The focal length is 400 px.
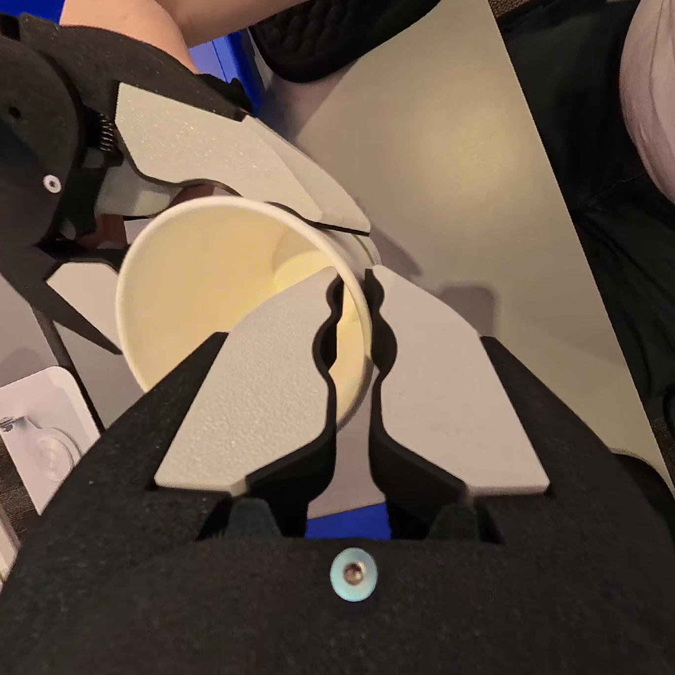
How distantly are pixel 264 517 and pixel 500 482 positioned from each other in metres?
0.037

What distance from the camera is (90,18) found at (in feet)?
0.539

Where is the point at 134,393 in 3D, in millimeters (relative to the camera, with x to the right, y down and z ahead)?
(-244, 64, 508)

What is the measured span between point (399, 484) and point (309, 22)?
1.251ft

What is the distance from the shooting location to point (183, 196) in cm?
18.6

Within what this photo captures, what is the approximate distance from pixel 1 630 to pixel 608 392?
15.79 inches

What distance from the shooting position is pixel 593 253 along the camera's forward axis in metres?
0.436

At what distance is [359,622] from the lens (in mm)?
49

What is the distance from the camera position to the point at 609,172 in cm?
39.6

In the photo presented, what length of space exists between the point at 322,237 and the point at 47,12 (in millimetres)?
511

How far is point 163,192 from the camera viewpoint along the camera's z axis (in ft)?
0.555

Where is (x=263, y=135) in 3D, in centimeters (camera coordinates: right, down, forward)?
(-2.4, -6.7, 12.5)

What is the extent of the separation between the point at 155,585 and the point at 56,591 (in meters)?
0.015

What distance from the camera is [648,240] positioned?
1.308 ft

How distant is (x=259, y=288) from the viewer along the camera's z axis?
18.0 cm

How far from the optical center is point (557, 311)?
13.26 inches

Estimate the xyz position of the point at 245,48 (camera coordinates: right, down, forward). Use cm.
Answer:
(-8.2, -26.1, 33.5)

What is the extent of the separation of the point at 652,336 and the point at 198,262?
1.581 feet
